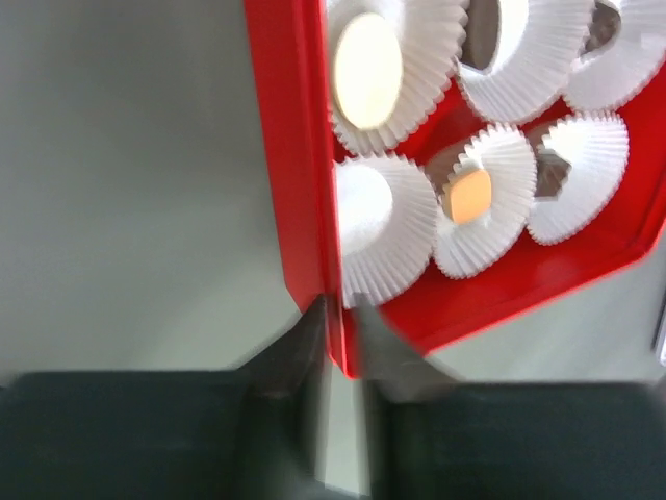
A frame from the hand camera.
### The red box @ 442,309 would fall on which page of a book spread, right or left, if the image is printed mirrored?
A) left
B) right
A) left

### If the robot turned its wrist camera as little as possible so that the chocolate @ 482,30 just slipped out of view, would it turn right or left?
A) right
B) left
B) left

